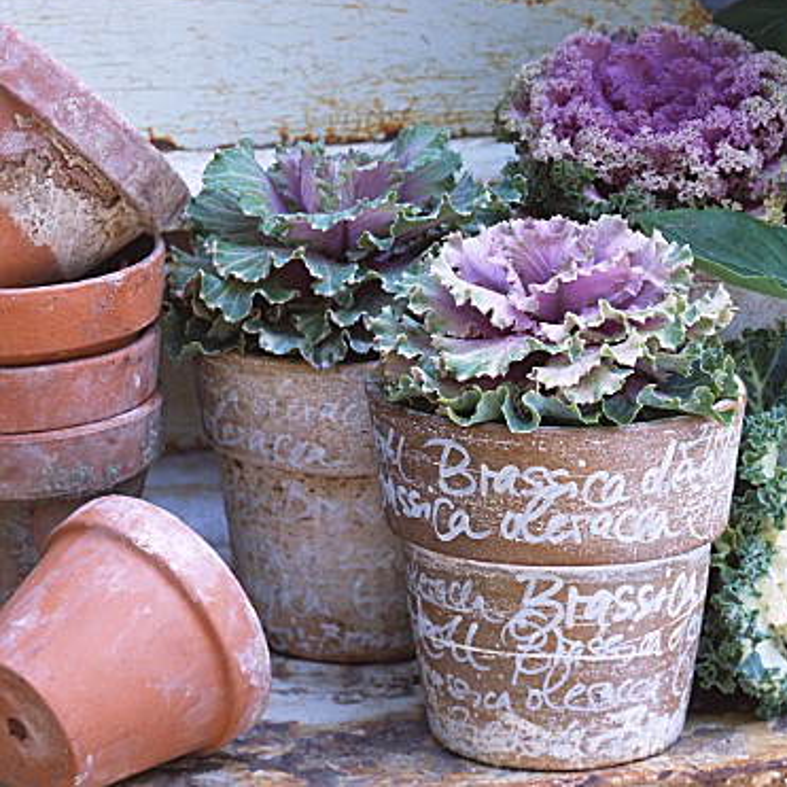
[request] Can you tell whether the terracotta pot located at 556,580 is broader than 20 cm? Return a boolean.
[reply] false
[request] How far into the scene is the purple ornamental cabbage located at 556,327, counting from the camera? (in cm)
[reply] Roughly 94.8 cm.
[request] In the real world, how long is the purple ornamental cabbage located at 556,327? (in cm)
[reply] close to 14.6 cm
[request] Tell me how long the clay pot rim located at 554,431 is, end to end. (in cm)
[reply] Estimated 15.8 cm.
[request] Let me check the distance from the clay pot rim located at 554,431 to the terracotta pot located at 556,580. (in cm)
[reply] 6.5 cm
